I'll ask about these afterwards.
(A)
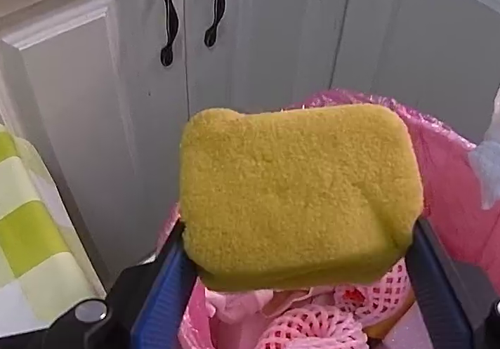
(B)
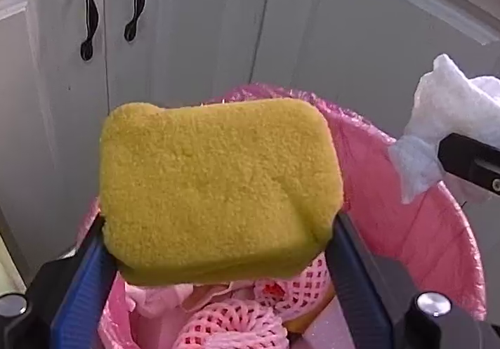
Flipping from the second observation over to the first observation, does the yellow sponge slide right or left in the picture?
right
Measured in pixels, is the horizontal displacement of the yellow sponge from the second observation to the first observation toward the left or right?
right
